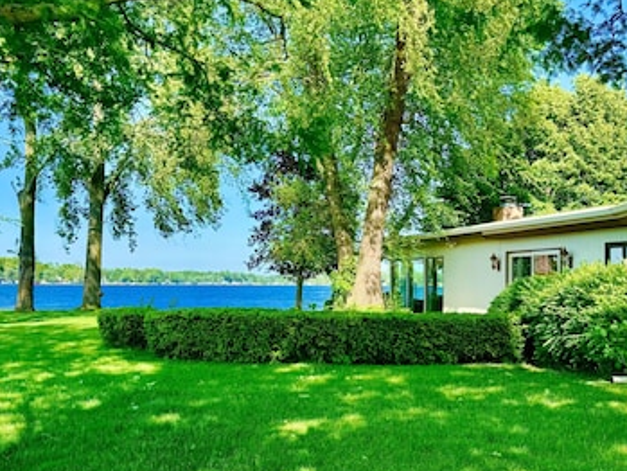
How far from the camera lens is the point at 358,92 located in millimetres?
16673

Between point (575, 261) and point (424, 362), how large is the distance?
7.08 m

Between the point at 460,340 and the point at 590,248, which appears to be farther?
the point at 590,248

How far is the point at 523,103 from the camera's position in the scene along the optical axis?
59.6 ft

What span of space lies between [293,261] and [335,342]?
11751mm

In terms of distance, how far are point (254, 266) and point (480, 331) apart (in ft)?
53.9

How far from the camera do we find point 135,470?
493 cm

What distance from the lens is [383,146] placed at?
1704 cm

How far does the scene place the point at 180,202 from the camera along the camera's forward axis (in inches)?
985

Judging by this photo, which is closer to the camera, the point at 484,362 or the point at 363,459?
the point at 363,459

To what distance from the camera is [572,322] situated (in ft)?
33.5

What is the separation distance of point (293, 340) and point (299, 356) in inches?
15.4

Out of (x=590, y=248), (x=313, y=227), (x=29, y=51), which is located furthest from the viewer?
(x=313, y=227)

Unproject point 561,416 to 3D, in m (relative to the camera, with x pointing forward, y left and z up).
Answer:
(6.77, -2.62, -1.91)

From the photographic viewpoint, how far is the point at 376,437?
590cm

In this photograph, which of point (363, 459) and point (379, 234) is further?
point (379, 234)

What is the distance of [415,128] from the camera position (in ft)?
59.4

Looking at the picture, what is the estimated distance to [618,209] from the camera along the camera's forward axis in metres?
13.6

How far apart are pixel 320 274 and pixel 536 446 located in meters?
19.6

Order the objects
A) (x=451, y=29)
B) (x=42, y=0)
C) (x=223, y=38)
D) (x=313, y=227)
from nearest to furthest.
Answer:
(x=42, y=0) → (x=451, y=29) → (x=223, y=38) → (x=313, y=227)

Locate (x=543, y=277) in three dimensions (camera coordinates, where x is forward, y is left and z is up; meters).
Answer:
(11.91, -4.23, -0.79)

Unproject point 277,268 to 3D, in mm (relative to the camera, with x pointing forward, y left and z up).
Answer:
(25736, 1399, -1336)

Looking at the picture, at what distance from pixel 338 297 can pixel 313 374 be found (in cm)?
824
